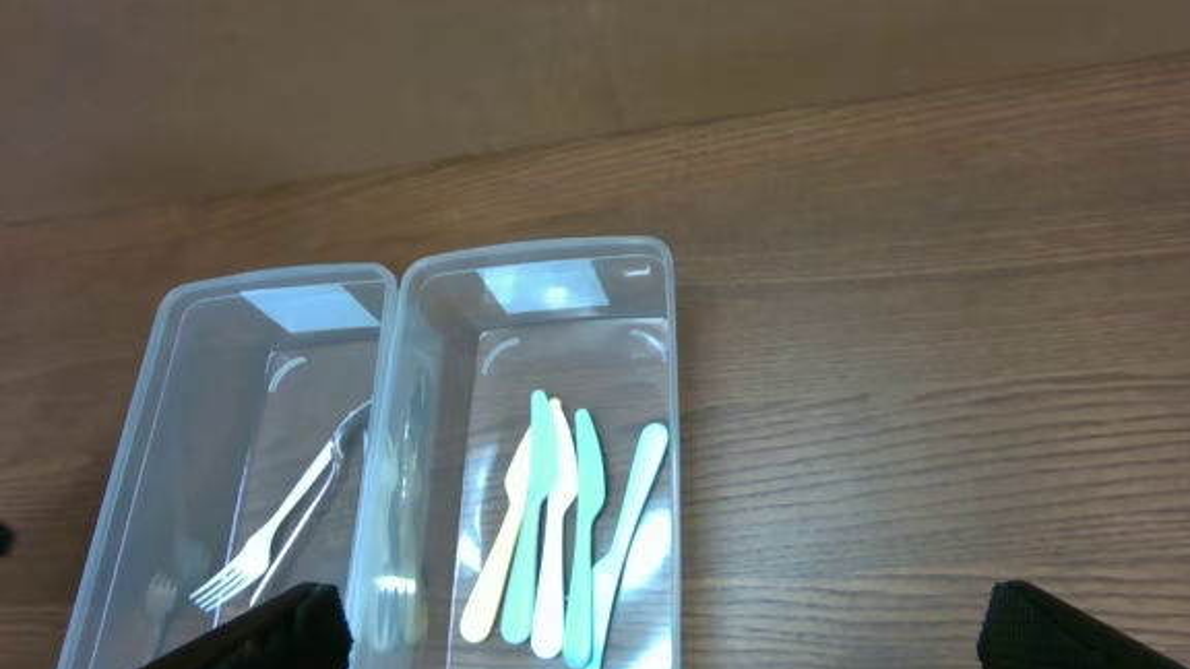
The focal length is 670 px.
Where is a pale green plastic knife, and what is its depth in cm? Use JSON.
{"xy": [521, 591], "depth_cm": 45.3}
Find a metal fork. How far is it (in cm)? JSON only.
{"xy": [251, 564], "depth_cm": 49.7}
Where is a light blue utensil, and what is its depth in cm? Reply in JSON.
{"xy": [653, 438], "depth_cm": 47.6}
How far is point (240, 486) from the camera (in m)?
0.526
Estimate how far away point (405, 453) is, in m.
0.457
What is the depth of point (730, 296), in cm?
51.7
